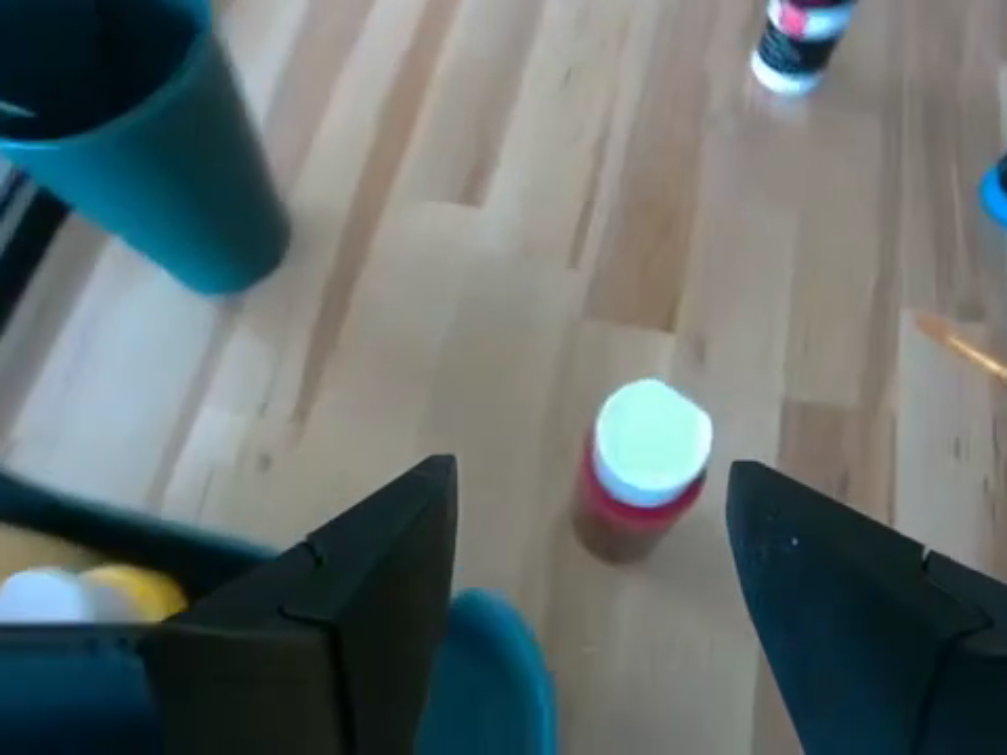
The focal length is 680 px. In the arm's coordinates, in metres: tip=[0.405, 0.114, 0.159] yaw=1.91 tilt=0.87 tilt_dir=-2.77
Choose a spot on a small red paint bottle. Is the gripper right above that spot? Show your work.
Small red paint bottle: pixel (643, 481)
Spot straight below the gripper: (586, 642)
Offset right in the image ≈ 0.012 m
Offset up in the image ≈ 0.019 m
Image right, in the arm's axes = (cos(yaw), sin(yaw)) = (cos(1.91), sin(1.91)) = (-0.333, 0.943)
Image up, in the arm's axes = (-sin(yaw), cos(yaw)) = (-0.943, -0.333)
Move = offset right · image right + offset up · image up = 0.012 · (-0.333, 0.943) + 0.019 · (-0.943, -0.333) = (-0.022, 0.005) m
New position = tip + move = (0.405, 0.114) + (-0.022, 0.005) = (0.383, 0.119) m
Distance to move = √((-0.022)² + 0.005²) = 0.023 m
Lined up (within 0.02 m)? 0.023 ≥ 0.02, so no
